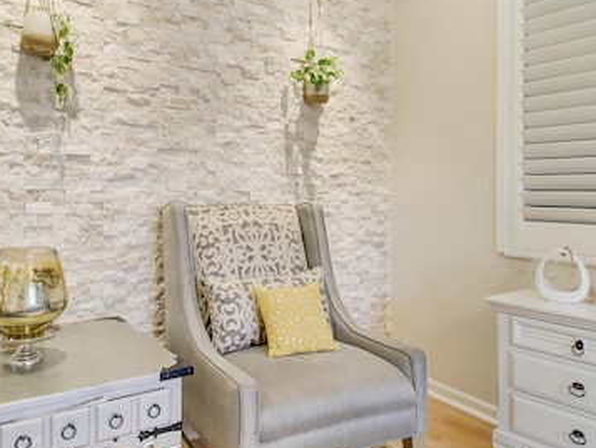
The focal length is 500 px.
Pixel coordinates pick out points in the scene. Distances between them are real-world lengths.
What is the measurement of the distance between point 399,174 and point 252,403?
1.91 m

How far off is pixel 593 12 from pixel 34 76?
2.36 meters

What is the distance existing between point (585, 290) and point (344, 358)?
106cm

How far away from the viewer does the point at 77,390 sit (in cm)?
128

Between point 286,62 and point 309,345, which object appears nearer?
point 309,345

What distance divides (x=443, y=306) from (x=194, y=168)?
160 cm

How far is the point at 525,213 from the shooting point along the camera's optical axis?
2.52m

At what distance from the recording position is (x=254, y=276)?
219 centimetres

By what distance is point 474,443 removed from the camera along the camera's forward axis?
2.45 m

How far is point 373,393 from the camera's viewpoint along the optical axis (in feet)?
5.80

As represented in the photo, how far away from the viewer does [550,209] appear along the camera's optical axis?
2.44 meters

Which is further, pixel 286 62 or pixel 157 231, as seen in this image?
pixel 286 62

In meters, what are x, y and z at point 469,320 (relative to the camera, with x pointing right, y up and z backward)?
(0.90, -0.50, -2.77)

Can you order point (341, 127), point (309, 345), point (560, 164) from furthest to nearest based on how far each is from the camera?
point (341, 127), point (560, 164), point (309, 345)

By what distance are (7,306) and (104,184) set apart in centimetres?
75

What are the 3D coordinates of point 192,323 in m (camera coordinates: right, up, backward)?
(-0.41, -0.38, -1.89)

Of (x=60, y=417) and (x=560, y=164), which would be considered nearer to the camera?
(x=60, y=417)

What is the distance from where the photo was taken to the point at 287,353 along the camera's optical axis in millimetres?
1931

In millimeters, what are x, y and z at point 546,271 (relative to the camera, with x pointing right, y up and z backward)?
(1087, -205, -2324)

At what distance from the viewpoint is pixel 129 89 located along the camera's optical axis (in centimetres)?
203

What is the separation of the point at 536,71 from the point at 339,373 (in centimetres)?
173

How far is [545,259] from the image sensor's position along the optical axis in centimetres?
225

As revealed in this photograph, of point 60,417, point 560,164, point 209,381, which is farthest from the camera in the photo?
point 560,164
